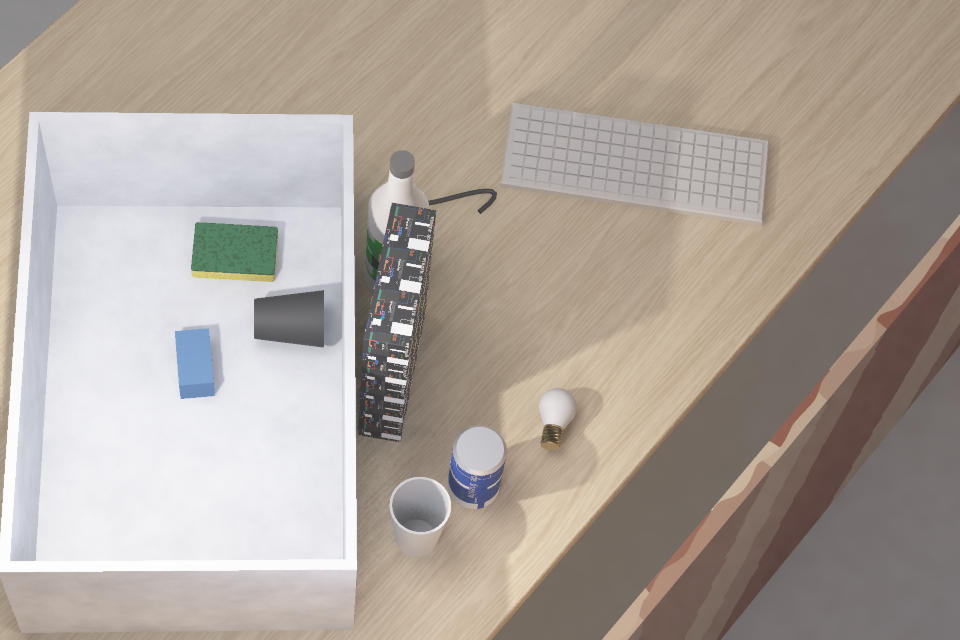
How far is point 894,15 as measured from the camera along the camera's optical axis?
10.173 feet

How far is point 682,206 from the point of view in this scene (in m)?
2.921

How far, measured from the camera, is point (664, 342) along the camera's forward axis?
9.331ft

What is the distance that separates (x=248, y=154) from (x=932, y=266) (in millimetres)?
884

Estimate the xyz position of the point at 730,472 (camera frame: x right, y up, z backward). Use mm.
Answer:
(419, -255, -3613)

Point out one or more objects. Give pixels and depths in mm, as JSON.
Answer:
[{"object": "bulb", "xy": [555, 416], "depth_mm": 2741}, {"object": "sponge", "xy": [234, 252], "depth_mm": 2826}]

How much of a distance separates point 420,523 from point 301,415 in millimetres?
210

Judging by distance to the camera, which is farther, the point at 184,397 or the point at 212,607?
the point at 184,397

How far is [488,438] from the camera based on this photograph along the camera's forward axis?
103.67 inches

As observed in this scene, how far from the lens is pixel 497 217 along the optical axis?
290.9 centimetres

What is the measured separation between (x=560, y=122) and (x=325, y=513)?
2.132ft

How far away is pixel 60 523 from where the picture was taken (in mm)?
2672

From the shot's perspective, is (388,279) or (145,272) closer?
(388,279)

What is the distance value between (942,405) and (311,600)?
1.534m

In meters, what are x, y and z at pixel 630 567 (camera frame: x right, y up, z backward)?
(0.246, -0.404, -3.526)

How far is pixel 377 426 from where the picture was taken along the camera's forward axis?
2720 millimetres

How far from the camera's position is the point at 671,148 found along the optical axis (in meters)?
2.956
